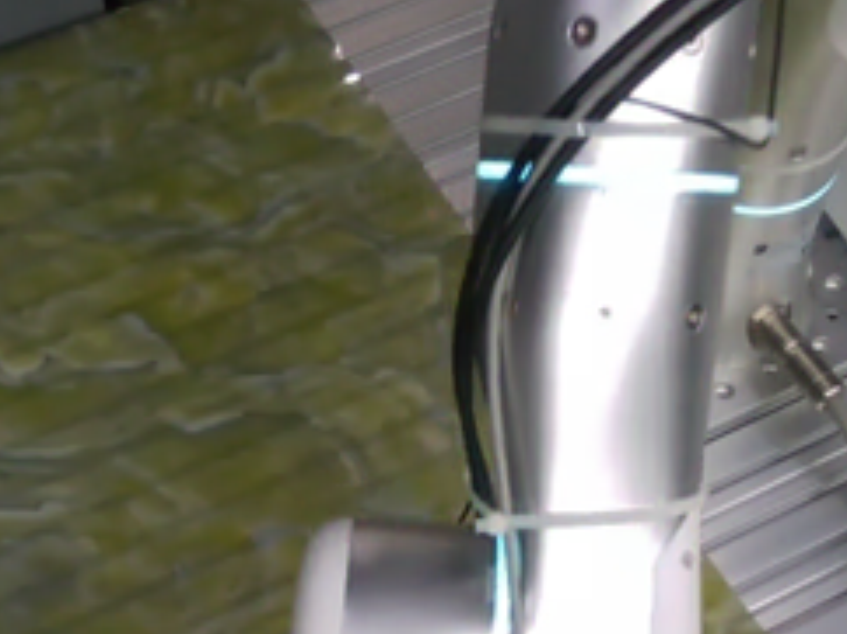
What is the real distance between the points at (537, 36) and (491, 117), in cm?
3.8
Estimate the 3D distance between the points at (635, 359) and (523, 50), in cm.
12.0
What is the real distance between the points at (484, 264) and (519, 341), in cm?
3.5
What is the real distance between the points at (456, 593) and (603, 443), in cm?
8.2
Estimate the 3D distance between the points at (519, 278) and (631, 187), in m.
0.053
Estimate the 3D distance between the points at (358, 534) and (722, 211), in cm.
18.9
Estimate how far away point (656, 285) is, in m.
0.597
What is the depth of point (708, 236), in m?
0.607
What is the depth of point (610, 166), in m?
0.584
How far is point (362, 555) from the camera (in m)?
0.645
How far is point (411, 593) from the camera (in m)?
0.632
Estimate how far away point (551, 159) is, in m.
0.591
